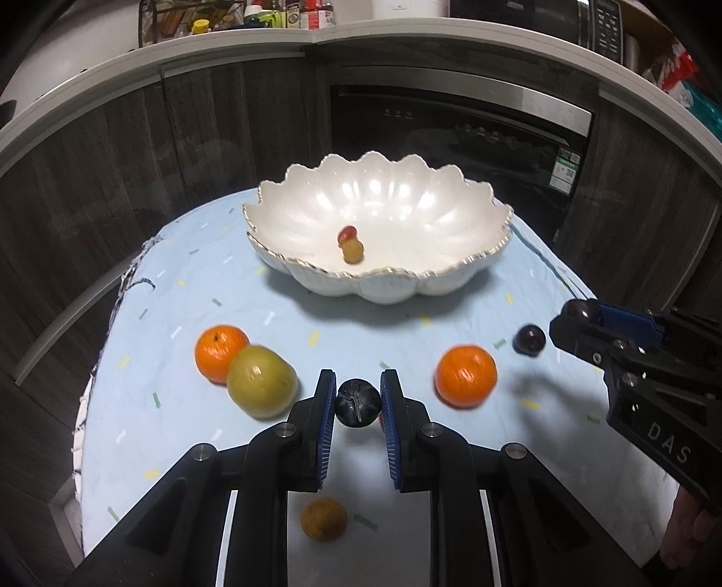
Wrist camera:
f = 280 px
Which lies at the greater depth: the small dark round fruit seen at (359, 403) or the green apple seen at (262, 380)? green apple
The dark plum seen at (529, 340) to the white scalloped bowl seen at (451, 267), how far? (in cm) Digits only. 9.6
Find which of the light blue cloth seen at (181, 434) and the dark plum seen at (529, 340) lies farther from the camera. dark plum
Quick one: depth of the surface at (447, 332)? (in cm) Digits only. 22.8
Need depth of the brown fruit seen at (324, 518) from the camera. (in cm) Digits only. 11.6
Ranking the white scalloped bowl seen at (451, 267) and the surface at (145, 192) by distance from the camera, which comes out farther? surface at (145, 192)
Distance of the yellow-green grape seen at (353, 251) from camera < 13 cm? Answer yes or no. No.
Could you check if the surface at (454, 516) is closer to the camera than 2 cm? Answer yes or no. No.
